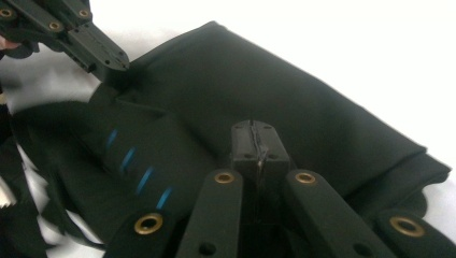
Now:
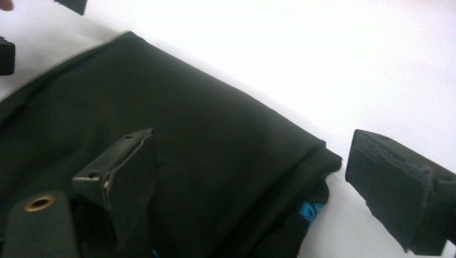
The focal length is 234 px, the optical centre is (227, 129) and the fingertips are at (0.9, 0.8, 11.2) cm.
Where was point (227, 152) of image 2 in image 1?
[305, 146]
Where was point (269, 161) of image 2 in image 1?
[354, 161]
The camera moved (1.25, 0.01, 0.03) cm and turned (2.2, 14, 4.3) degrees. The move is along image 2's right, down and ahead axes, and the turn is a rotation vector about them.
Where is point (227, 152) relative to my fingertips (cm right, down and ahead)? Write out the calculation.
In image 1: (305, 146)
Lens distortion: small
Without the rotation = (305, 146) rotated by (-2.2, -14, -4.3) degrees = (247, 150)
Parallax in x = 247 - 227 = 20 px
Pixels from centre = 247 - 227 = 20 px
Depth = (focal length · move right - pixels from centre · move ahead) / parallax = (234 · 1.25 - 20 · 0.03) / 20 = (292.5 - 0.6) / 20 = 291.9 / 20 = 14.6 cm
Right of the camera = (x - centre x) · depth / focal length = (227 - 227) · 14.6 / 234 = 0.0 cm
Down from the camera = (y - centre y) · depth / focal length = (152 - 129) · 14.6 / 234 = 1.4 cm
From the fingertips = (right, down, depth) - fingertips = (0.0, 1.4, 14.6) - (0.9, 0.8, 11.2) = (-0.9, 0.6, 3.4) cm
Between the fingers? no
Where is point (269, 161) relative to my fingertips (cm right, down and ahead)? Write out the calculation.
In image 1: (354, 161)
Lens distortion: small
Without the rotation = (354, 161) rotated by (-2.2, -14, -4.3) degrees = (290, 160)
Parallax in x = 290 - 269 = 21 px
Pixels from centre = 290 - 227 = 63 px
Depth = (focal length · move right - pixels from centre · move ahead) / parallax = (234 · 1.25 - 63 · 0.03) / 21 = (292.5 - 1.89) / 21 = 290.61 / 21 = 13.8 cm
Right of the camera = (x - centre x) · depth / focal length = (269 - 227) · 13.8 / 234 = 2.5 cm
Down from the camera = (y - centre y) · depth / focal length = (161 - 129) · 13.8 / 234 = 1.9 cm
From the fingertips = (right, down, depth) - fingertips = (2.5, 1.9, 13.8) - (0.9, 0.8, 11.2) = (1.6, 1.1, 2.6) cm
Between the fingers? no
